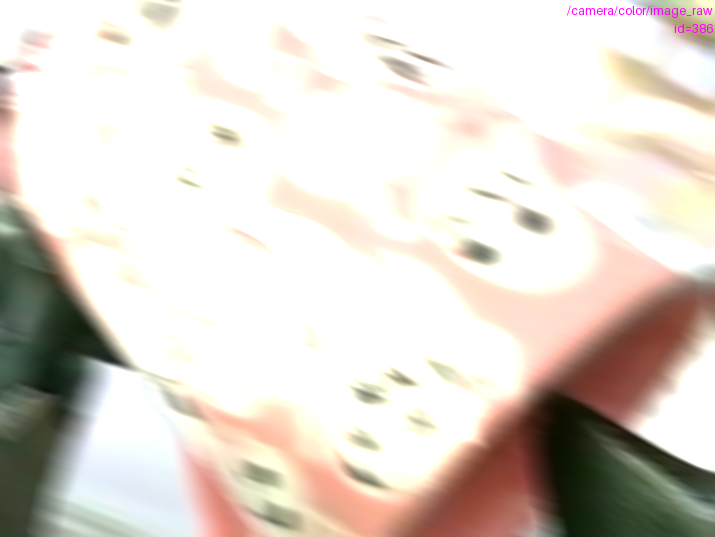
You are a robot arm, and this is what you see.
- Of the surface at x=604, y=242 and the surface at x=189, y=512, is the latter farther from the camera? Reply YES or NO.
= YES
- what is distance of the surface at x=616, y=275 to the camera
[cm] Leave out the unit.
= 12.2
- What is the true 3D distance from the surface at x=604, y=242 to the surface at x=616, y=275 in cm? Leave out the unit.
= 0.6
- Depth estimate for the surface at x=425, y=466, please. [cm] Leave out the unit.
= 11.5
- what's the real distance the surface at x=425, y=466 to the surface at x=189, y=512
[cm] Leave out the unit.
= 73.7
